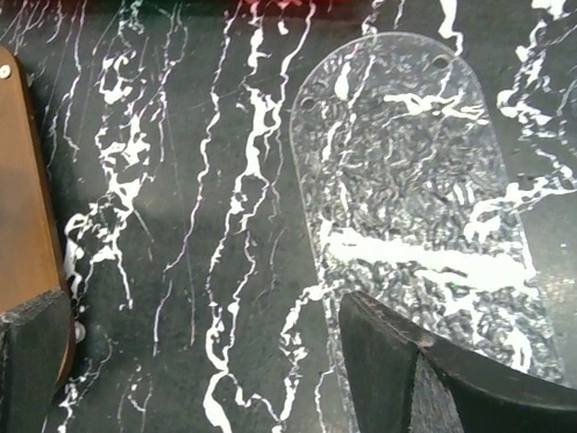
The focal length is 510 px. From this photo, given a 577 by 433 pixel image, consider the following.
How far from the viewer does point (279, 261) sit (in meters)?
0.332

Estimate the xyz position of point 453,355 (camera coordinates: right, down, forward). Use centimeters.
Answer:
(3.0, 2.6, 9.7)

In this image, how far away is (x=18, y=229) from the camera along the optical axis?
36.3 centimetres

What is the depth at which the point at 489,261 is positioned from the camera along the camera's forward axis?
0.300 m

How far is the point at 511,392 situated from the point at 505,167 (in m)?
0.258

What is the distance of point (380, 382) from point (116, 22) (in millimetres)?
391

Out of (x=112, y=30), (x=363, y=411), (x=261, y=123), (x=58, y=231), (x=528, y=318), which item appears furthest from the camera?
(x=112, y=30)

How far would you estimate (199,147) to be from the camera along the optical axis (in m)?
0.365

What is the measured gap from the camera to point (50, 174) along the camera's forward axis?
0.395 m

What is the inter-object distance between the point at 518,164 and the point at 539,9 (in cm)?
9.6

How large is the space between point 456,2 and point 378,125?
0.091m

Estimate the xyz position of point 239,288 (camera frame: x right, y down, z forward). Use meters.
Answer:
(-0.034, 0.048, 0.336)

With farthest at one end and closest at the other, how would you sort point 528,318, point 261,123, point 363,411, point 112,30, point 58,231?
point 112,30
point 58,231
point 261,123
point 528,318
point 363,411

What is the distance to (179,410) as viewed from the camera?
32.9cm

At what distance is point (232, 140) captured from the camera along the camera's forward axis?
0.359 metres

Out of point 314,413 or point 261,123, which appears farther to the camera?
point 261,123

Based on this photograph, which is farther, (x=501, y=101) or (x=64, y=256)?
(x=64, y=256)

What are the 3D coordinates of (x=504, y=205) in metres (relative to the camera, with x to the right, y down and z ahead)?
(0.122, -0.006, 0.305)

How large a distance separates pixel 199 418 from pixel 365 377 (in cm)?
23.6

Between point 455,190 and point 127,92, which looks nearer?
point 455,190

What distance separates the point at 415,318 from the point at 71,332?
23.5 centimetres

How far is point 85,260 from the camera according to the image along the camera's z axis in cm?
37.1

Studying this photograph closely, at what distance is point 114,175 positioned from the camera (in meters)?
0.379
